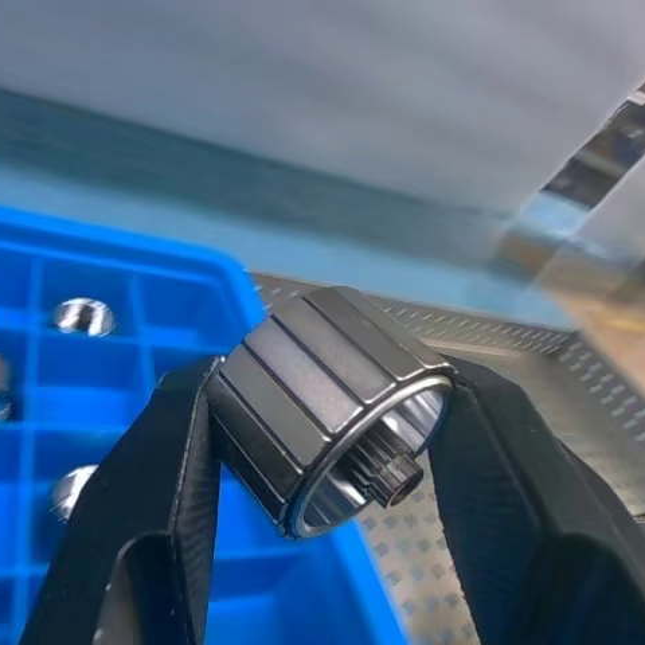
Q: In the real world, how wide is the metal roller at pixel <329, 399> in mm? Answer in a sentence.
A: The width of the metal roller at pixel <329, 399> is 37 millimetres.
